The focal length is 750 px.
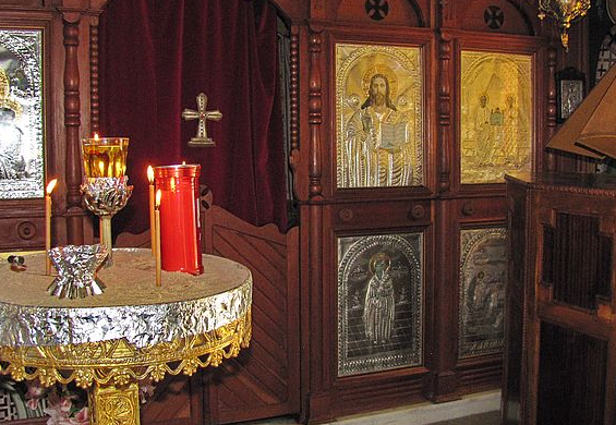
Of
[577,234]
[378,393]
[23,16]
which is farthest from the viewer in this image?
[378,393]

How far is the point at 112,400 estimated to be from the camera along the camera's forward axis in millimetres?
2373

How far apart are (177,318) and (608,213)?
1812 mm

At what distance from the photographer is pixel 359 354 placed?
474 cm

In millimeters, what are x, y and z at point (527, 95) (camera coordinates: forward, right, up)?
(5110, 1527, 817)

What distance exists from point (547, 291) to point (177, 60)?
2.43m

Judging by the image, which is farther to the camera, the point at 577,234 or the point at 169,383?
the point at 169,383

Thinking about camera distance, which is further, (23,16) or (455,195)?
(455,195)

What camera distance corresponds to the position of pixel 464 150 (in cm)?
494

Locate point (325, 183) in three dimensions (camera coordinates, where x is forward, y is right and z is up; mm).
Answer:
(4556, 108, 177)

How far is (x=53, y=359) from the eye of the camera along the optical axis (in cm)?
194

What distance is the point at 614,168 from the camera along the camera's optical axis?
5128mm

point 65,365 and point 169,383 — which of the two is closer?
point 65,365

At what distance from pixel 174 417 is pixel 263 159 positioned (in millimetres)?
1619

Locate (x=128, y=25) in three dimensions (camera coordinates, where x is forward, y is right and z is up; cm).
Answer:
(426, -102, 106)

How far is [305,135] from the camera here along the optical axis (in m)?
4.51

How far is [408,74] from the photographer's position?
4751 millimetres

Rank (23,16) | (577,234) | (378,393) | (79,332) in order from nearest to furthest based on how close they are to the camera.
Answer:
(79,332)
(577,234)
(23,16)
(378,393)

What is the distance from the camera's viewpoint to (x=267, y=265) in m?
4.61

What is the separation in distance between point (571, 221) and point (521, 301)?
56 centimetres

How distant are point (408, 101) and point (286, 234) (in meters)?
1.16

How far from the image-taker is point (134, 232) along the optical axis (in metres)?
4.35

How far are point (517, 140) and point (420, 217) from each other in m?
0.95
